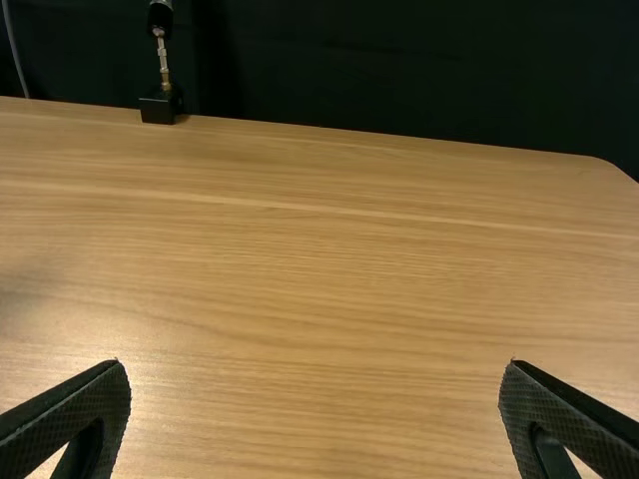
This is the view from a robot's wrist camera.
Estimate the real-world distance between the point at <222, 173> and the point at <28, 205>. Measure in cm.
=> 19.5 centimeters.
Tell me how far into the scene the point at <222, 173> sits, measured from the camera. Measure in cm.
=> 45.8 centimeters.
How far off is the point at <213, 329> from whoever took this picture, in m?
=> 0.277 meters.
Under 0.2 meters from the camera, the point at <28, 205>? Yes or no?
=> No.
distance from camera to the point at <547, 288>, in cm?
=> 34.8 centimeters.
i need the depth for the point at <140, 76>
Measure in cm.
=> 69.7 centimeters.
